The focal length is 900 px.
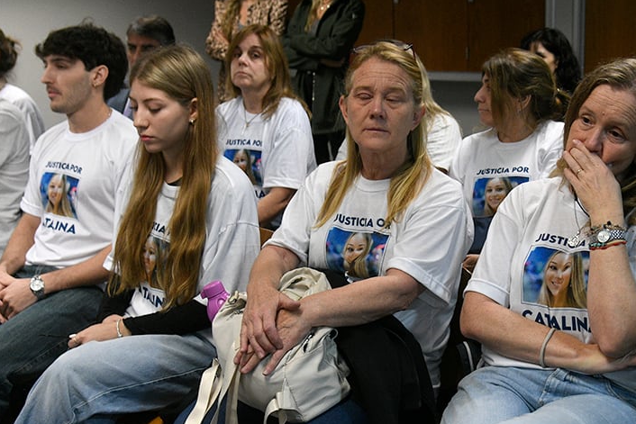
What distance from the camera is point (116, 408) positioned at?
2067 millimetres

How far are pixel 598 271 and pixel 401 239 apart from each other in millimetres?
487

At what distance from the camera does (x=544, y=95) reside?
9.85 ft

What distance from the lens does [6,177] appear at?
3.37 metres

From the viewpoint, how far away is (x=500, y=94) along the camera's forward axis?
297 centimetres

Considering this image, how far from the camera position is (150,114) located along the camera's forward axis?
2.42 metres

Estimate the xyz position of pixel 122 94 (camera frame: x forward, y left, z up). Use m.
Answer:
(4.44, 0.95, 0.57)

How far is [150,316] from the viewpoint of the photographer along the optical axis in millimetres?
2274

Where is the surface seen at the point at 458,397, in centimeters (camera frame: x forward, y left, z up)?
(190, -30, -39)

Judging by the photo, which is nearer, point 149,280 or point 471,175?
point 149,280

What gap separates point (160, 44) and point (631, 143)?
3080 millimetres

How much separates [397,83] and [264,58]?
142 centimetres

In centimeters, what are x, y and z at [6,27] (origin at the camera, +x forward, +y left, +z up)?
(631, 213, 126)

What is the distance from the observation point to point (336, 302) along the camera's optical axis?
200 centimetres

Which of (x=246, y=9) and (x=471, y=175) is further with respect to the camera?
(x=246, y=9)

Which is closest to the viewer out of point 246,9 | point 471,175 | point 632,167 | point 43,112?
point 632,167

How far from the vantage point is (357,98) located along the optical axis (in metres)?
2.22

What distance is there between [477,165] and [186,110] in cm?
109

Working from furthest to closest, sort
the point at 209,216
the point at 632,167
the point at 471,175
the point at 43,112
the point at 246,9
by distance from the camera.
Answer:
the point at 43,112, the point at 246,9, the point at 471,175, the point at 209,216, the point at 632,167

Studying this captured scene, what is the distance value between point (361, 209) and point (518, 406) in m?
0.65

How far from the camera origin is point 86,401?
2.02 metres

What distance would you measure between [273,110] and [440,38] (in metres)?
3.47

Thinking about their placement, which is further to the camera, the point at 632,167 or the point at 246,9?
the point at 246,9
